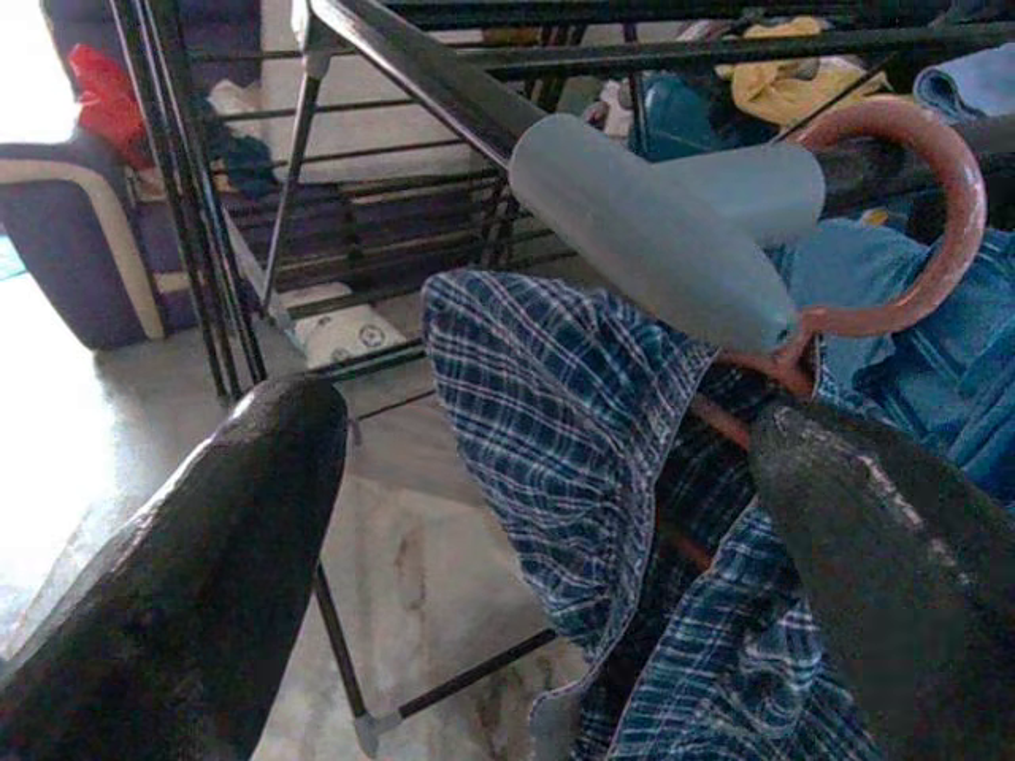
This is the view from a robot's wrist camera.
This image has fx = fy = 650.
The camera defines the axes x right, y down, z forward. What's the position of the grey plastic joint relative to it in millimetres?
(28, -23, 115)

